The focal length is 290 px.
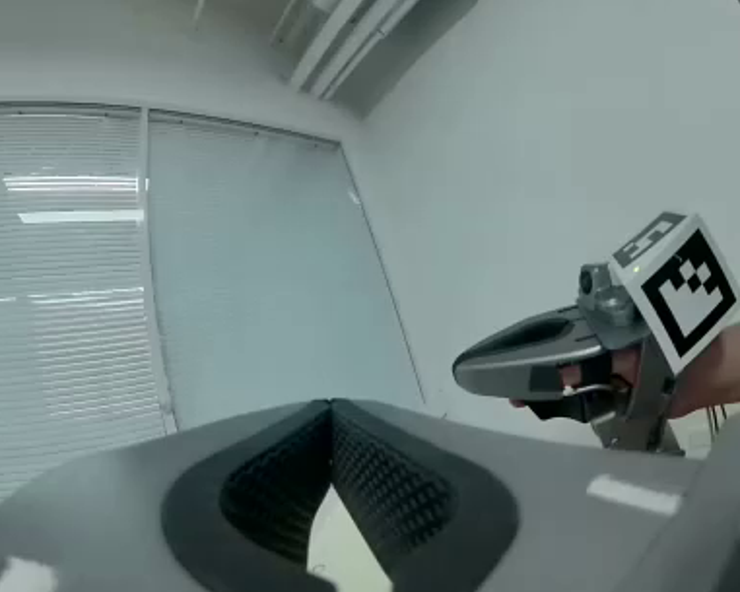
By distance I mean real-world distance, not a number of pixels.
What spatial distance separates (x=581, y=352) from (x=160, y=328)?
1.001 meters

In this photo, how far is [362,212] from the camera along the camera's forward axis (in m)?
1.554

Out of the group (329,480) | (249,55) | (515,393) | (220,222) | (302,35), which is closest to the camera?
(329,480)

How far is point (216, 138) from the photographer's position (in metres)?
1.068

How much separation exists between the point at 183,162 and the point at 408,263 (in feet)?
3.931

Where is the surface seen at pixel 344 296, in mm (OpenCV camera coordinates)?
(-113, 1, 1315)

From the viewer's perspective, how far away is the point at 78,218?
2.134 feet

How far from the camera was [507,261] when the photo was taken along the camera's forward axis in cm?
127.9

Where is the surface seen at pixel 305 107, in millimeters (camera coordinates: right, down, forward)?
(-363, -1110, 1486)

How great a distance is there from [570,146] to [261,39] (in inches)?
74.06

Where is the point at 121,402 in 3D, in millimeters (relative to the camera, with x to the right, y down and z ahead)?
(-696, 327, 653)

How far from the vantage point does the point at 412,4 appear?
1.186m

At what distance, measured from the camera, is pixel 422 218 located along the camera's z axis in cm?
154.3

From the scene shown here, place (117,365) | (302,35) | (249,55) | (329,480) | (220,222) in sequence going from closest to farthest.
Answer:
(329,480)
(117,365)
(220,222)
(249,55)
(302,35)

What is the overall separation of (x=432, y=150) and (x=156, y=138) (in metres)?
1.357

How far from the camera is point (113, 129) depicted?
2.485 feet

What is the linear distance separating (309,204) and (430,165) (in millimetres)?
703

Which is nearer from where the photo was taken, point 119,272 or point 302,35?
point 119,272

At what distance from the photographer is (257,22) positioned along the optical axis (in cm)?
138.0

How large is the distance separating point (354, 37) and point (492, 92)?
84.2 cm

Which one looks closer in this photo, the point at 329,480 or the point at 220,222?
the point at 329,480

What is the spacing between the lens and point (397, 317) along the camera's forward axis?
1506mm

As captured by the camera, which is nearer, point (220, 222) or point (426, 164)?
point (220, 222)
